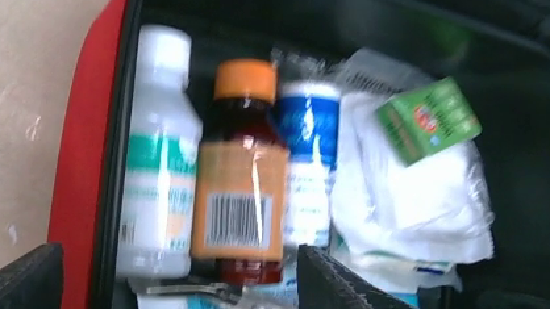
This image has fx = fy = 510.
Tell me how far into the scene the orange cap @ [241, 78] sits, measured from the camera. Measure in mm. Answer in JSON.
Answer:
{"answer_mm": 239}
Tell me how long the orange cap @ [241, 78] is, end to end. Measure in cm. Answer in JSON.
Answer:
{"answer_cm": 2.8}
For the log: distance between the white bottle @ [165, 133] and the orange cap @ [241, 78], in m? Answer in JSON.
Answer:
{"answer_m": 0.050}
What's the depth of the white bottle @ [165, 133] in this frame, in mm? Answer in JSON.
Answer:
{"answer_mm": 214}
